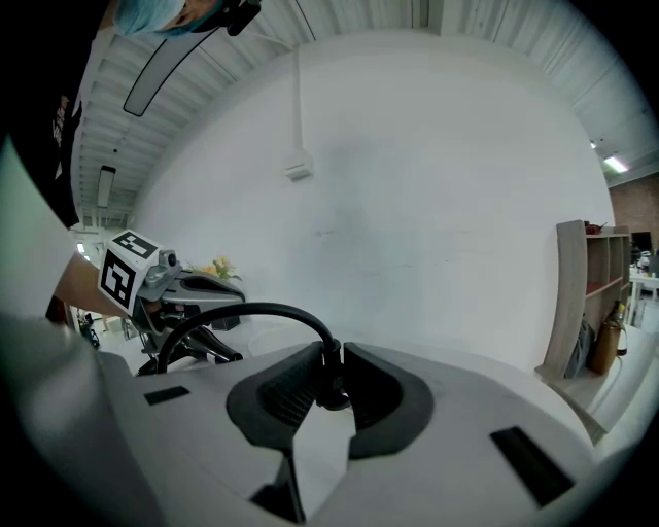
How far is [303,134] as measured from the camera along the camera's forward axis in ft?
1.733

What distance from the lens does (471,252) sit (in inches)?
14.86

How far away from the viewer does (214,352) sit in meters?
0.281

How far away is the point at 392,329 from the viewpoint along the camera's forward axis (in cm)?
45.5

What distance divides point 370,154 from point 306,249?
1.308ft

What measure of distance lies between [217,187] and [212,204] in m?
0.095

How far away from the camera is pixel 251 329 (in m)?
0.557

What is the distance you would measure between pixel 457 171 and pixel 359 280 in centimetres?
49.1

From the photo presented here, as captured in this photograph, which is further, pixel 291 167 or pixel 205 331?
pixel 291 167

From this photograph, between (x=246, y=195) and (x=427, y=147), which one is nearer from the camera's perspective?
(x=427, y=147)

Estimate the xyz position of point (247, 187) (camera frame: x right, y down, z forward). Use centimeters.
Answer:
(-37.3, -34.5, 61.8)

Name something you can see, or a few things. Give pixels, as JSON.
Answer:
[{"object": "black plug", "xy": [327, 384]}]

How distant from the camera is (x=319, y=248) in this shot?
1.714 feet

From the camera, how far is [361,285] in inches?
19.03

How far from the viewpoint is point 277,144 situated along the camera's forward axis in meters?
0.567

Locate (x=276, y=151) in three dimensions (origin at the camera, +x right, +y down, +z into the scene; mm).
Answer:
(-231, -486, 569)

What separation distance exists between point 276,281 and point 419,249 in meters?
0.513
